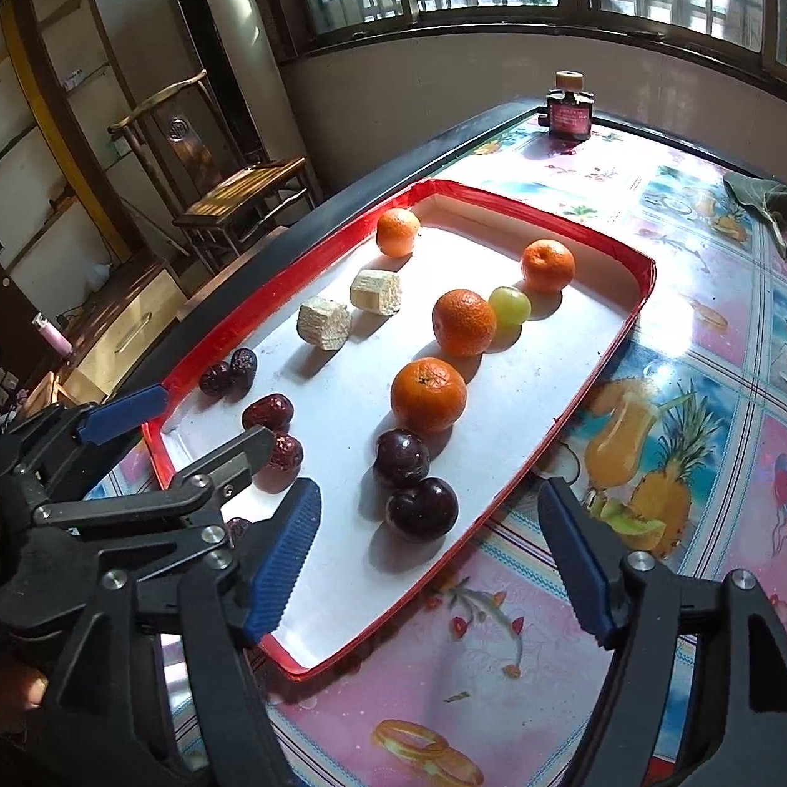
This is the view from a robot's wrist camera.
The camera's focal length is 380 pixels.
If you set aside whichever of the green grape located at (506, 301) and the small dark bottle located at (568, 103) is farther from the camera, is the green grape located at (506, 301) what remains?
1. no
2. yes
2
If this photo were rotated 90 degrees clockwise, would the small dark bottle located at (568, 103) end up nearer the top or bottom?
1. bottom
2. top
1
